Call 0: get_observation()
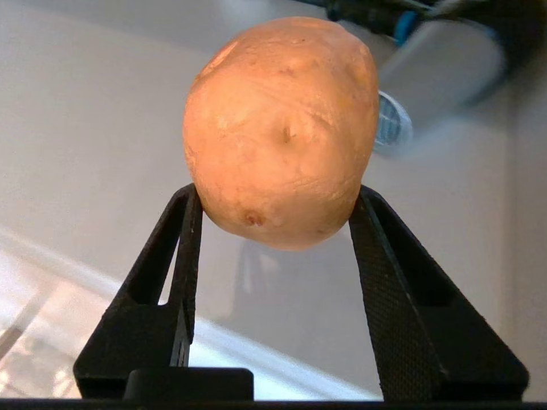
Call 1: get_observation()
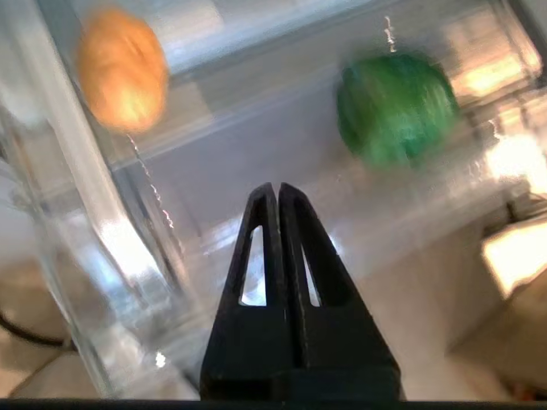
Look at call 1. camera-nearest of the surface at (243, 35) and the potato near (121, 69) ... the potato near (121, 69)
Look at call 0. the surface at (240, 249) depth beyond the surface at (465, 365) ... 0.176 m
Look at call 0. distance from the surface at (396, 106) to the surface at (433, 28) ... 0.077 m
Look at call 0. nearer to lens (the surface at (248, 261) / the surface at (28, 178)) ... the surface at (248, 261)
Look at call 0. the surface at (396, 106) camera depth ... 0.275 m
